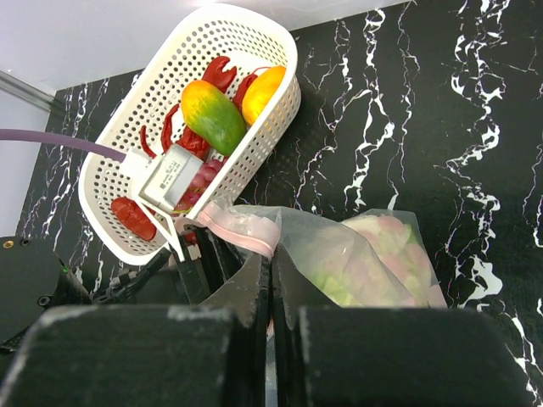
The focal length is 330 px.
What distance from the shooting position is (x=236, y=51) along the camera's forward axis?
523mm

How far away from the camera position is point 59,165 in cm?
68.7

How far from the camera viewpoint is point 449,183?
1.175 ft

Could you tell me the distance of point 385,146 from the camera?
399 mm

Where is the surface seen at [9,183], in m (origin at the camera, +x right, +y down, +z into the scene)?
(-0.579, -0.052, 0.718)

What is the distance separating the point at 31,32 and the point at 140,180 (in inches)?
23.20

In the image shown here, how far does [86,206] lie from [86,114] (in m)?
0.314

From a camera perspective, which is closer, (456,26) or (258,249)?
(258,249)

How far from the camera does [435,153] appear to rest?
0.372 meters

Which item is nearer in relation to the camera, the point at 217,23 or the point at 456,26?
the point at 456,26

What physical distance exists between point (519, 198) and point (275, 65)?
349 millimetres

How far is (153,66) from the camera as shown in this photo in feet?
1.621

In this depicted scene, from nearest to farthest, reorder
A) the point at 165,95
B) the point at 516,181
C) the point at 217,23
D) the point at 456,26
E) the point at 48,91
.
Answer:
1. the point at 516,181
2. the point at 456,26
3. the point at 217,23
4. the point at 165,95
5. the point at 48,91

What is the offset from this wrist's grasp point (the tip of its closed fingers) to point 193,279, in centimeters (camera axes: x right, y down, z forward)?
(-4.9, 2.6, 5.7)

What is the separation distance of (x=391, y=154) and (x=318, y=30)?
230 millimetres

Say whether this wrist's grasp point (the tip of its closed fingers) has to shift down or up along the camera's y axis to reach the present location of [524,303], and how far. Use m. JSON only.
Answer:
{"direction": "down", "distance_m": 0.071}

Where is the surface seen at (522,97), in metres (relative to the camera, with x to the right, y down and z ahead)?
(0.262, -0.117, 0.348)

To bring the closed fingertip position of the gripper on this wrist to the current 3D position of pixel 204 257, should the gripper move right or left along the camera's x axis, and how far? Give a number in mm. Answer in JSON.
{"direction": "left", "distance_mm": 44}

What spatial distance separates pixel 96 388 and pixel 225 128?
0.411 m

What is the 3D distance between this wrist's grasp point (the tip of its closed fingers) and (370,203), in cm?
26.7

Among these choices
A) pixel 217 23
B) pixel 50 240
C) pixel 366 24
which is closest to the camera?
pixel 366 24

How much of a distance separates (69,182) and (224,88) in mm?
399

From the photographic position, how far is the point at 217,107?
1.392 ft

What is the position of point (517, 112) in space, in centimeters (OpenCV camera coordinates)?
(25.6, -10.0, 34.7)

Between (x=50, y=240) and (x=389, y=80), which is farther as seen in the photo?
(x=50, y=240)

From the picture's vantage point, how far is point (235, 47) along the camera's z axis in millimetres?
516

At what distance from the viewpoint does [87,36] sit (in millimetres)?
578
